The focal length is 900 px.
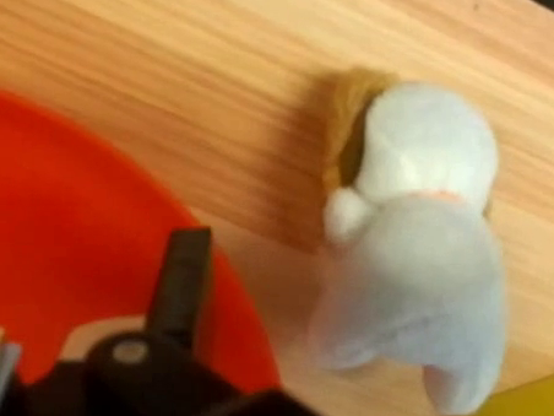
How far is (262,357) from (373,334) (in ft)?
0.11

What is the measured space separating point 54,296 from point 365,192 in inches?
2.93

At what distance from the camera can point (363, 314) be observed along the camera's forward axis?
0.560ft

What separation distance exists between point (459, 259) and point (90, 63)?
0.09m

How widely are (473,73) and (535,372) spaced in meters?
0.08

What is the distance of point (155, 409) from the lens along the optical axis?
4.09 inches

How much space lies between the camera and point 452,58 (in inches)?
8.27

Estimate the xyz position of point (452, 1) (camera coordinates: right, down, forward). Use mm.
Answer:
(41, -48, 207)

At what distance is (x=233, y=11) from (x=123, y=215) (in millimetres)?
51

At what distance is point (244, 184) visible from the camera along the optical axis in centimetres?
20.9

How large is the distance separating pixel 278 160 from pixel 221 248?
25 mm

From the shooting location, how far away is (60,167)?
196 mm

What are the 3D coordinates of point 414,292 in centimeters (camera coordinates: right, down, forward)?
(2.6, 1.6, 16.9)

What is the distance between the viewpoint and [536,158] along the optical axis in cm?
22.0

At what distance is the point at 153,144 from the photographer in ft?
0.67

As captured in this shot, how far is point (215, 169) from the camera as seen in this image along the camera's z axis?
8.15 inches

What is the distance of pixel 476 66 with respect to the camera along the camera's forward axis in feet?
0.69

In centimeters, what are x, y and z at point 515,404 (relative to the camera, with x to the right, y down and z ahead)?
(6.0, 4.9, 22.6)
